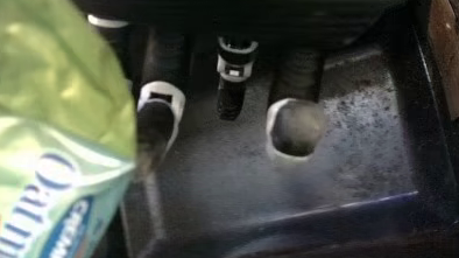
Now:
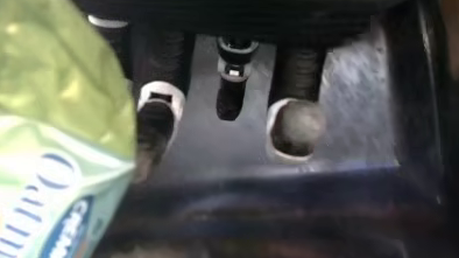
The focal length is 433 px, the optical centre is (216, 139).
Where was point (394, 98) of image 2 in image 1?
[407, 133]
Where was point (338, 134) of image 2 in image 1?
[362, 173]
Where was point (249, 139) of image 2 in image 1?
[282, 184]
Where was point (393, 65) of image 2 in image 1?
[402, 104]
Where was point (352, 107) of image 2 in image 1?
[370, 145]
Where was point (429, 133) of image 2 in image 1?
[441, 161]
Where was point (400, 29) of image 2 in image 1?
[404, 69]
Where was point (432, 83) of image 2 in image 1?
[439, 116]
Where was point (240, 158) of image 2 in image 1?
[276, 202]
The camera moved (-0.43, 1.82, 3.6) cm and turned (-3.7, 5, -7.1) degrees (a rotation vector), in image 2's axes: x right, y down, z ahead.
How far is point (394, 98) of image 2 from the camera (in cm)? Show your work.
Match in image 1: (407, 133)
Lens distortion: too large to triangulate
Depth ≈ 26.9 cm
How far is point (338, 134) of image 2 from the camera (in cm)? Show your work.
Match in image 1: (362, 173)
Lens distortion: small
Without the rotation = (362, 173) rotated by (3.7, -5, 7.1) degrees = (317, 159)
Shift in y = 159 - 134 = 25 px
Pixels from centre = 159 - 139 = 20 px
Depth = (focal length × move down - pixels from centre × move ahead) / shift = (433 × 1.82 - 20 × 3.6) / 25 = (788.06 - 72) / 25 = 716.06 / 25 = 28.6 cm
